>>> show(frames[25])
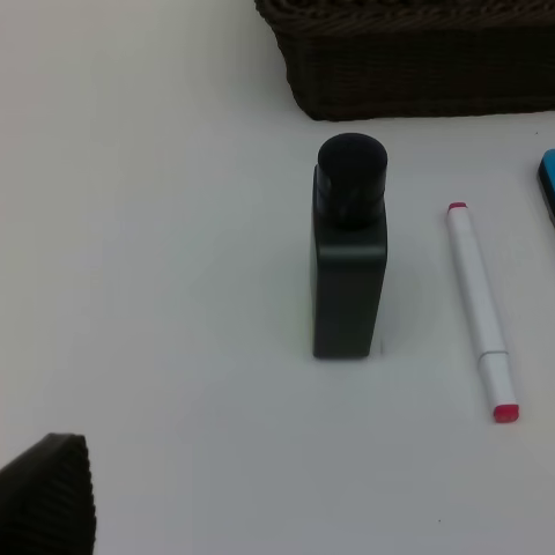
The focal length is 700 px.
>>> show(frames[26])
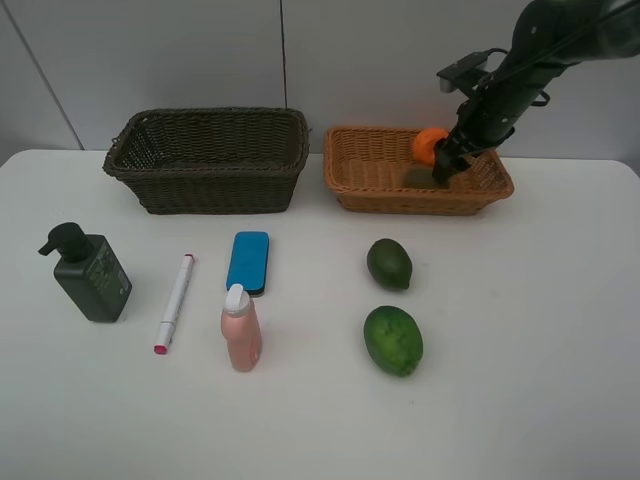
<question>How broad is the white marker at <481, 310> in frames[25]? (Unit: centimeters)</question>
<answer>The white marker at <481, 310> in frames[25]: about 1.7cm.</answer>
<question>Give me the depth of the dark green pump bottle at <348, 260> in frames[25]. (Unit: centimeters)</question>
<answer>Close to 33.2cm.</answer>
